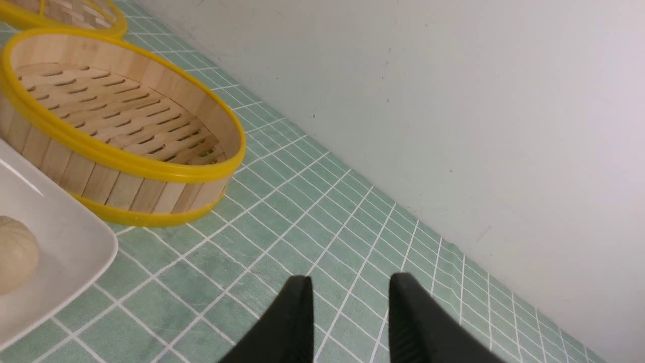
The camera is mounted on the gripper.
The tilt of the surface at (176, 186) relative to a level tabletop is 88 degrees.
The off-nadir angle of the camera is 66 degrees.
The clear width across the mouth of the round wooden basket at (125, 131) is 8.4 inches.
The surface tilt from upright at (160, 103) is 88 degrees.
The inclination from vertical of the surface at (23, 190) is 61 degrees.
